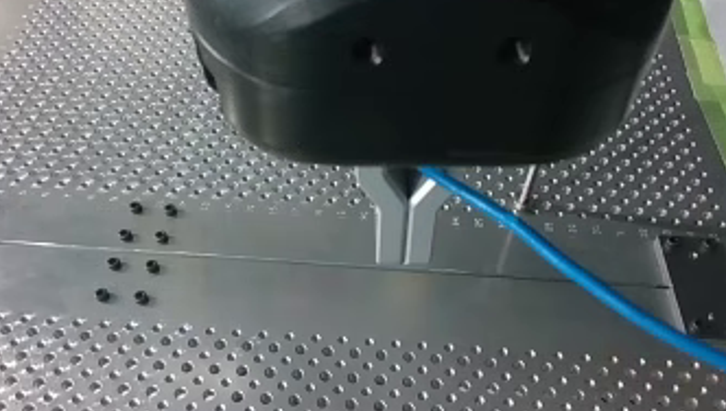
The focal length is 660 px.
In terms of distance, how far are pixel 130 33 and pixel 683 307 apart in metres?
0.62

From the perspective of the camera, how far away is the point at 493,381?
0.48 m

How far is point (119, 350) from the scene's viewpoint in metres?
0.49

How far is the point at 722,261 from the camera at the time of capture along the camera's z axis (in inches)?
21.78

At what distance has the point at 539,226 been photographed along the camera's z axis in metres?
0.58

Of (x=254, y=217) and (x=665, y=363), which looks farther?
(x=254, y=217)

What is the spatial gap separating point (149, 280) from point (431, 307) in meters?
0.22

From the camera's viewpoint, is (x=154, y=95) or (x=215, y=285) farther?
(x=154, y=95)

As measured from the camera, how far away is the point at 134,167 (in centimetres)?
60.8

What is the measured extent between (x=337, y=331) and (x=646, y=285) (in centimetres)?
25.2

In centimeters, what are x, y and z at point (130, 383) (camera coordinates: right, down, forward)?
(-16.5, 12.6, 46.8)

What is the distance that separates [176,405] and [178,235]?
0.15 metres

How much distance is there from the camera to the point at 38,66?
0.70 metres

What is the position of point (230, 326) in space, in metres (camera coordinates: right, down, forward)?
(-0.100, 0.092, 0.501)

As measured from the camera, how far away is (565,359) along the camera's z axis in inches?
19.37

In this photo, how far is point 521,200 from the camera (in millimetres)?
583

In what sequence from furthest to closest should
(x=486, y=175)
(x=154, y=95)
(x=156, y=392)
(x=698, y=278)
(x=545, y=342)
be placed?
(x=154, y=95), (x=486, y=175), (x=698, y=278), (x=545, y=342), (x=156, y=392)

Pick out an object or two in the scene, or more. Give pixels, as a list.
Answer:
- blue cable [587,285]
